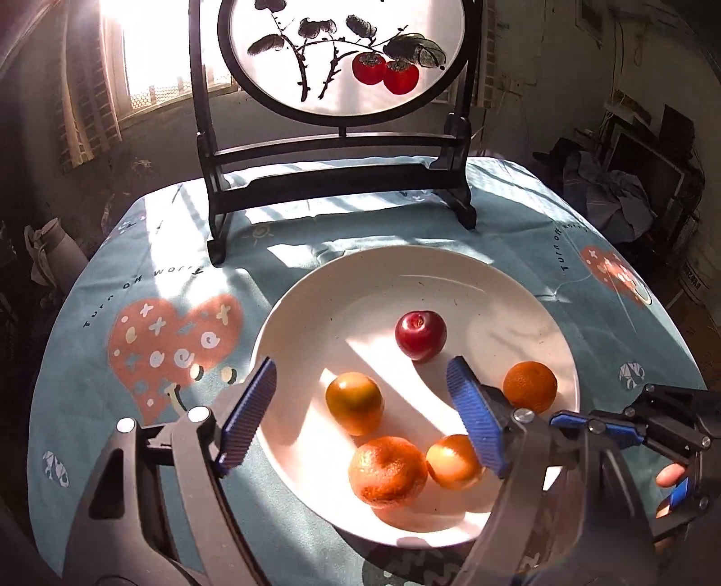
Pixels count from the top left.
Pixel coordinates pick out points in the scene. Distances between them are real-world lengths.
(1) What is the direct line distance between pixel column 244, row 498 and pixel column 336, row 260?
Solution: 21.5 cm.
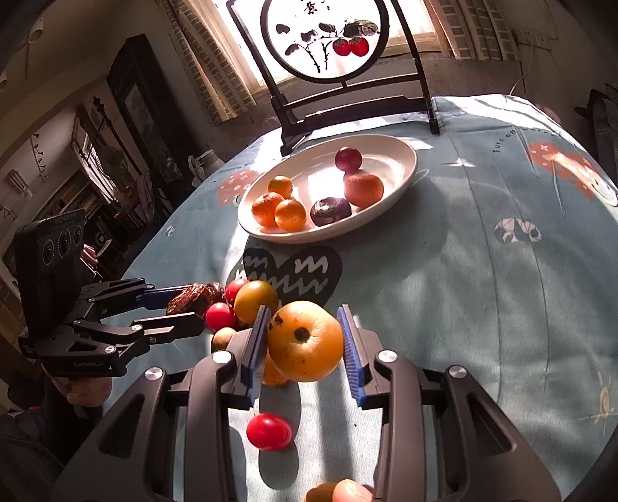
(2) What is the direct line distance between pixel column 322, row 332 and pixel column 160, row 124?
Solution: 180.2 cm.
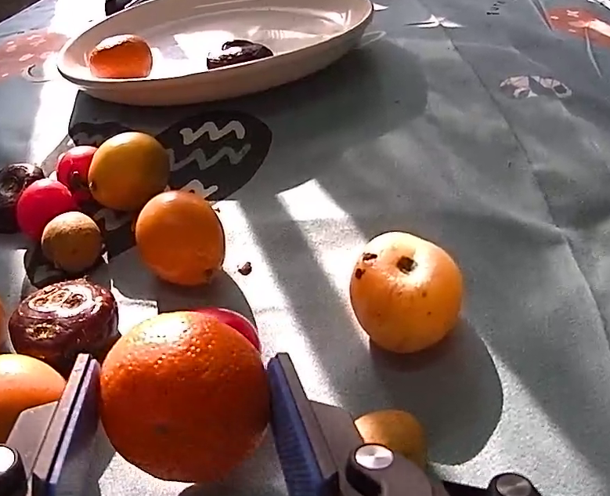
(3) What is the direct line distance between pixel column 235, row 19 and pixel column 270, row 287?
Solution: 32.7 cm.
